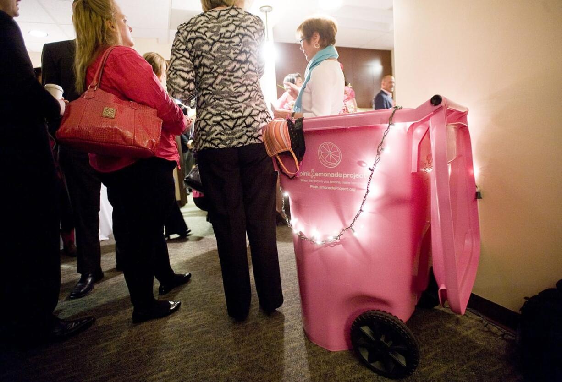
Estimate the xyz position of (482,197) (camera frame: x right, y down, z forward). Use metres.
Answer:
(0.84, 0.03, 1.10)

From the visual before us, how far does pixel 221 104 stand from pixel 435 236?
0.87 meters

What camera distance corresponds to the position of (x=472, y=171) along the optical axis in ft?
3.37

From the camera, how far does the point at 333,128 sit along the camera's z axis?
2.67 ft

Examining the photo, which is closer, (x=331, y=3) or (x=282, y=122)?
(x=282, y=122)

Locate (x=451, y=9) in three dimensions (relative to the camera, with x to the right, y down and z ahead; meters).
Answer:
(0.73, -0.78, 1.13)

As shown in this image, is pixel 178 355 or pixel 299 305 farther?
pixel 299 305

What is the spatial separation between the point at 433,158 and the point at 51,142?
2659 millimetres

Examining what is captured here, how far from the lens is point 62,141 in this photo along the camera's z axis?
34.7 inches

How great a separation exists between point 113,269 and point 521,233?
2.36 m

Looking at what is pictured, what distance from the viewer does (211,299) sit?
4.62 ft

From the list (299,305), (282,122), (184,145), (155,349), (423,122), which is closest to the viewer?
(423,122)

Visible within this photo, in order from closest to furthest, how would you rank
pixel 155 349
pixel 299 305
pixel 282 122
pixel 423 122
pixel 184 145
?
pixel 423 122 → pixel 282 122 → pixel 155 349 → pixel 299 305 → pixel 184 145

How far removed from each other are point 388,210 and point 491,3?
92 centimetres

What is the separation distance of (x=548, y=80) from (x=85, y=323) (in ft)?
6.86

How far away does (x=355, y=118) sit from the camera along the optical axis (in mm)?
776

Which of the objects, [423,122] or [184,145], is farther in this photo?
[184,145]

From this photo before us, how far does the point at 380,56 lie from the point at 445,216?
6.55m

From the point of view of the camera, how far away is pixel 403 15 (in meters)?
1.35

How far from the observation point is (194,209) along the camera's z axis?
4125mm

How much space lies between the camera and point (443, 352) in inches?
37.0

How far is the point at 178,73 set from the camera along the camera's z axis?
101 cm

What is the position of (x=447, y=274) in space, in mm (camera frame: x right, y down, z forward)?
(468, 235, 740)
